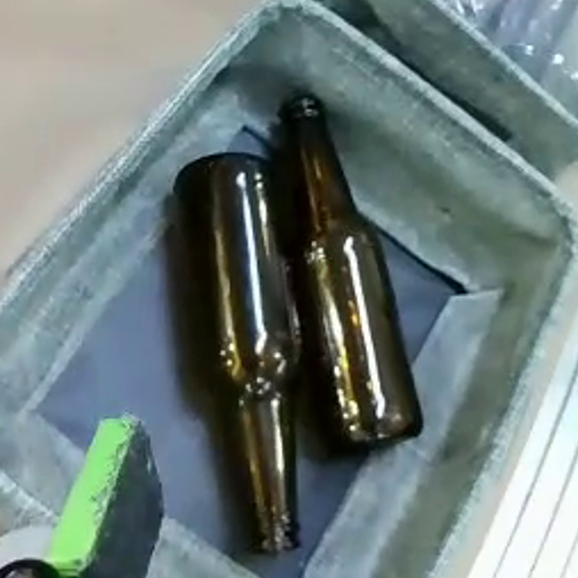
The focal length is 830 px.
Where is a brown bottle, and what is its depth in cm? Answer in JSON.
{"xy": [356, 360], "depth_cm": 39.0}
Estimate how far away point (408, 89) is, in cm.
42.9
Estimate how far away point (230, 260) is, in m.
0.393
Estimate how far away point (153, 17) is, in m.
0.510
